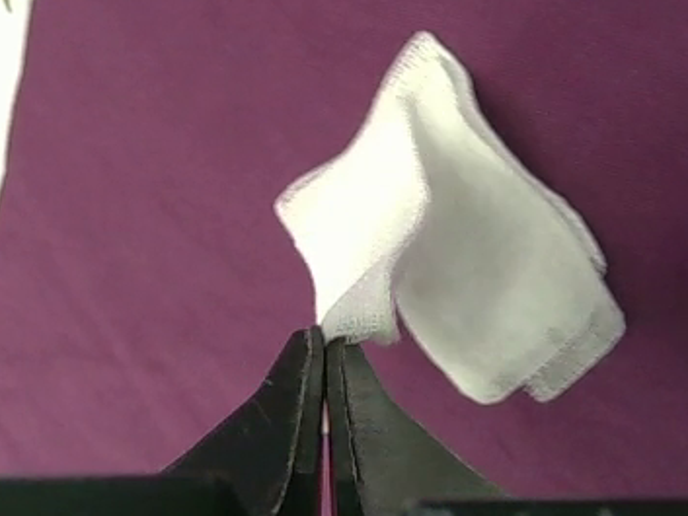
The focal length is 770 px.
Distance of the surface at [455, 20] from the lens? around 15.5 centimeters
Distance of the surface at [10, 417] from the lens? around 38.7 centimeters
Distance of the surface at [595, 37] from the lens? around 13.5 centimeters
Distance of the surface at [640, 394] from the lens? around 14.4 centimeters
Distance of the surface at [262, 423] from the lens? around 9.7 centimeters
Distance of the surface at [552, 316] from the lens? around 15.2 centimeters
